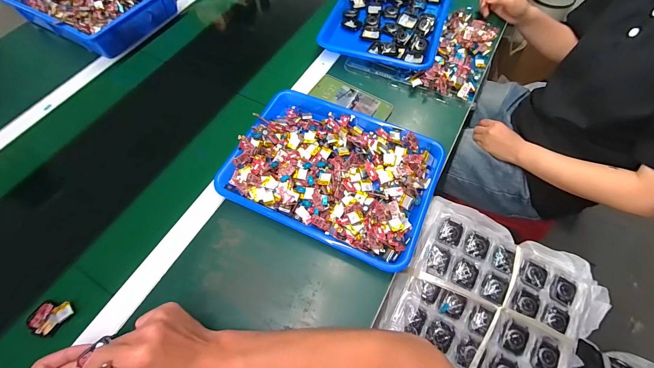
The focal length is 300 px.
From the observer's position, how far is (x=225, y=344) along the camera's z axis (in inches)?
13.57

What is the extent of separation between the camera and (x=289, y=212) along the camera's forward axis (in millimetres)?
464

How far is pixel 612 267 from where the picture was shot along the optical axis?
1.082 metres

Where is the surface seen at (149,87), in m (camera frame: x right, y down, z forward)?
(-0.385, -0.209, 0.646)

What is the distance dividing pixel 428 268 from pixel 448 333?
0.326 feet

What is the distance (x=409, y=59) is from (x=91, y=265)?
0.673 meters

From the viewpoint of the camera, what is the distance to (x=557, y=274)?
1.617 feet

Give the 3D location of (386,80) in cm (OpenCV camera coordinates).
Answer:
(12.3, -21.5, 61.5)

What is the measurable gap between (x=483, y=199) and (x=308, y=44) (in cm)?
54.6

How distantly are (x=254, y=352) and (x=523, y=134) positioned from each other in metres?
0.708

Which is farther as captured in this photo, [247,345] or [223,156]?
[223,156]

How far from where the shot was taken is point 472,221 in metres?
0.528

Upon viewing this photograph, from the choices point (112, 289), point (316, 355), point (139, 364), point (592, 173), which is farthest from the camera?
point (592, 173)

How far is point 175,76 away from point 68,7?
300 millimetres

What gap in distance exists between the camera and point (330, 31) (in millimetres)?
654

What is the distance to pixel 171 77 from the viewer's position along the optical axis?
67.4cm

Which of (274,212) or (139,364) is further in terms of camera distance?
(274,212)

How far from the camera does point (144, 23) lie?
679mm

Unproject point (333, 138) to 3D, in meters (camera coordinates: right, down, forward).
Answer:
(0.011, -0.080, 0.526)

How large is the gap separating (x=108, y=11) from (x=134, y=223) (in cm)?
55.8

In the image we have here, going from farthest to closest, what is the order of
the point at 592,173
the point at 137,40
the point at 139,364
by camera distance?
the point at 137,40
the point at 592,173
the point at 139,364

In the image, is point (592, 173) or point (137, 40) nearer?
point (592, 173)

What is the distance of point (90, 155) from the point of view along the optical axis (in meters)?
0.595
